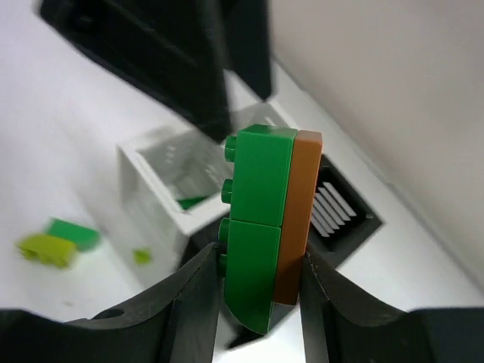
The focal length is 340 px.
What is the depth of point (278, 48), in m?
0.66
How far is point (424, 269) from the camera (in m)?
0.53
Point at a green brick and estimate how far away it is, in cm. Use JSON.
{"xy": [260, 150], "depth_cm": 11.3}
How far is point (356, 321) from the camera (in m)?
0.06
